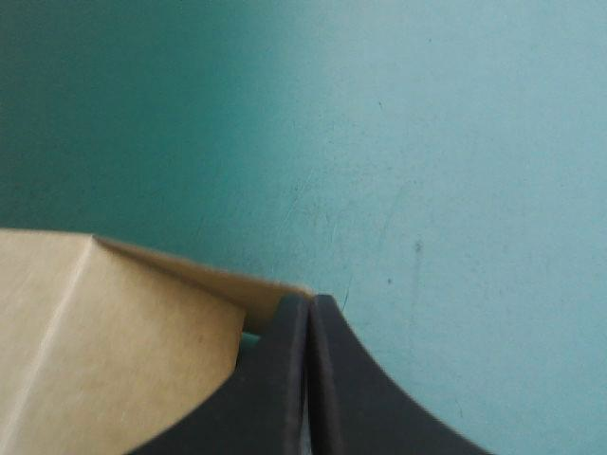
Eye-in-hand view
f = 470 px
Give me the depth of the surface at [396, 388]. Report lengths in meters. 0.079 meters.
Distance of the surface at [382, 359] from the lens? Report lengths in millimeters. 361 millimeters.
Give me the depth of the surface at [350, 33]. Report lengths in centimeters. 48.9 centimeters.
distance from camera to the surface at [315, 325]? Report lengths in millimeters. 101 millimeters.
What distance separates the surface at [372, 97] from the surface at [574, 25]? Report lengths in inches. 8.2 inches.
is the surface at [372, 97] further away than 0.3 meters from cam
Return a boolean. True
